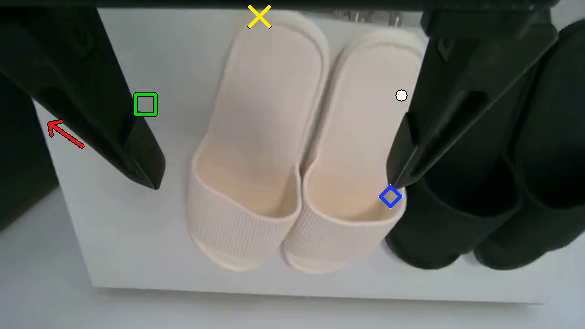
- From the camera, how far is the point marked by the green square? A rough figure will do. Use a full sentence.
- From the lens, the point marked by the green square is about 265 mm away.
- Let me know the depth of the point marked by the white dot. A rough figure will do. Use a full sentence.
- From the lens, the point marked by the white dot is about 258 mm away.
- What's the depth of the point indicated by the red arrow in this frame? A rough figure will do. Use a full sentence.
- The depth of the point indicated by the red arrow is 276 mm.
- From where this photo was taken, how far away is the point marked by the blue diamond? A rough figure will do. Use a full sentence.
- The range from the camera to the point marked by the blue diamond is 281 mm.
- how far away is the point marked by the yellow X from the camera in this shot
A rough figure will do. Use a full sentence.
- Looking through the camera, the point marked by the yellow X is about 235 mm away.
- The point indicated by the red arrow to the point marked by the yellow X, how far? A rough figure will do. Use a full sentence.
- The distance from the point indicated by the red arrow to the point marked by the yellow X is 222 mm.
